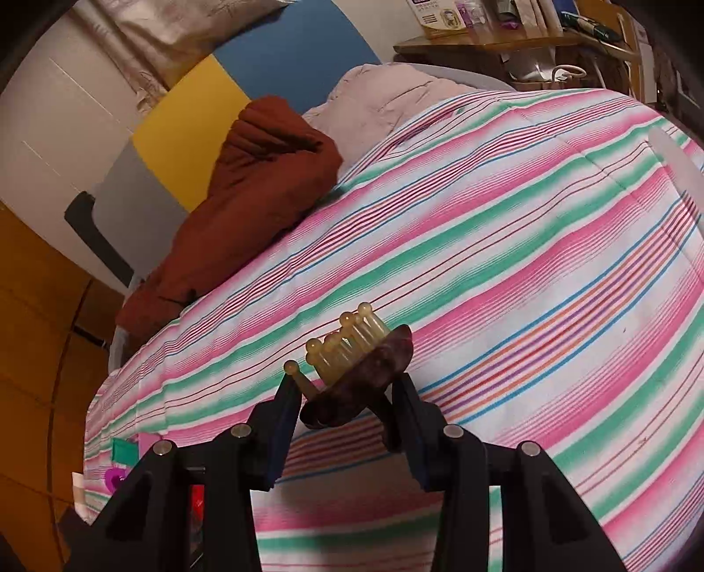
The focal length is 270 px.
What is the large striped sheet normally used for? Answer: It is normally used to cover a bed or mattress.
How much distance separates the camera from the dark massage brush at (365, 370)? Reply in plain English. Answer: The depth is 10 cm.
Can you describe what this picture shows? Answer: A black two-fingered gripper holds a dark object with pale knobbed prongs above a surface covered by a colorful striped sheet, with a rust-colored cloth and a cluttered wooden table in the background.
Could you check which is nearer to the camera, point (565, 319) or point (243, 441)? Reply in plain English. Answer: I'd say point (243, 441).
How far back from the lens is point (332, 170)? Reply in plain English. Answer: About 24 cm from the camera.
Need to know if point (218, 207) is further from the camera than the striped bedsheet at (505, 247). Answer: yes
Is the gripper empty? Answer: No, the gripper is holding an object with a dark base and pale, rounded prongs.
